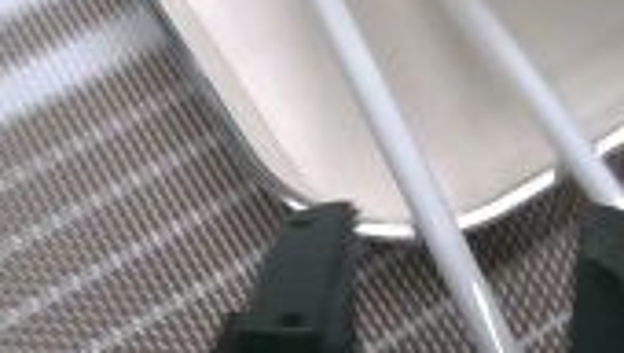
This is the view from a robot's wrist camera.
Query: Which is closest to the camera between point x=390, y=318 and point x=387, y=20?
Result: point x=390, y=318
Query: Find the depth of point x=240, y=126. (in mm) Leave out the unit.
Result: 135
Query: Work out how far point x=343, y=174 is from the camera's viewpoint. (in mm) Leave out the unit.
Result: 147
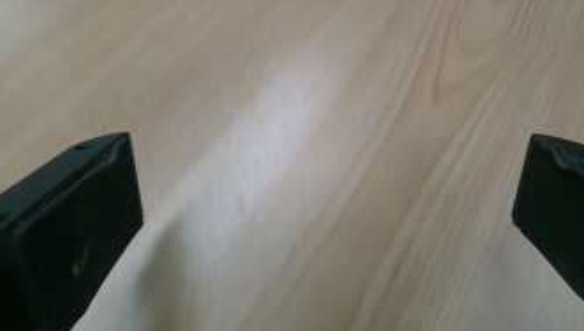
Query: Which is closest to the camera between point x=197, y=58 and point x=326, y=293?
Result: point x=326, y=293
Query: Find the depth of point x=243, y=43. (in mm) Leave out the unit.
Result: 149
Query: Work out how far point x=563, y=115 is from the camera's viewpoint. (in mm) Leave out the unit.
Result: 145
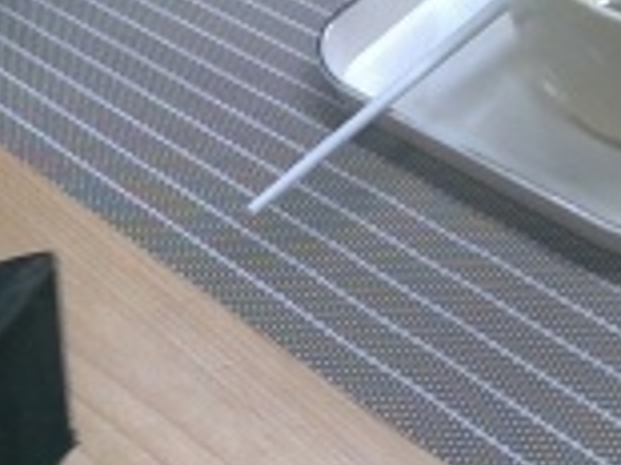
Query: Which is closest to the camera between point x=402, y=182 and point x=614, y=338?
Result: point x=614, y=338
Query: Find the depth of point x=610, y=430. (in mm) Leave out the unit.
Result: 229
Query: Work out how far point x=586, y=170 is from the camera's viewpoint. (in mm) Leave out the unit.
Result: 283
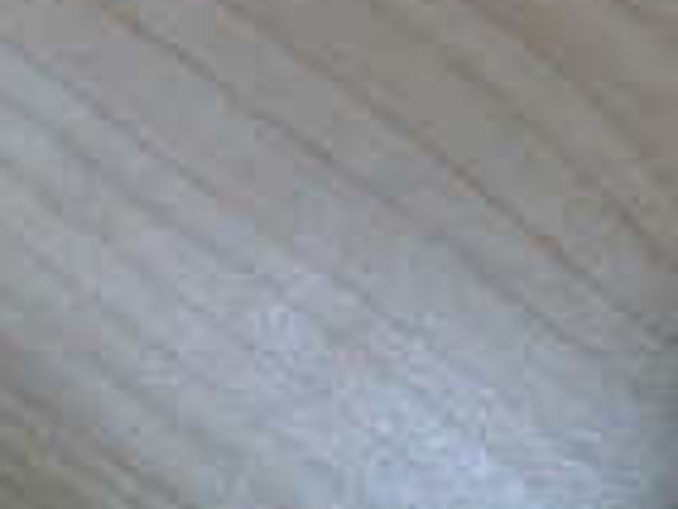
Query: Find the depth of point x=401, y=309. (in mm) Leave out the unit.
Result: 103
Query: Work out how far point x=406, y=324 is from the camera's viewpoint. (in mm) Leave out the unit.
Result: 102
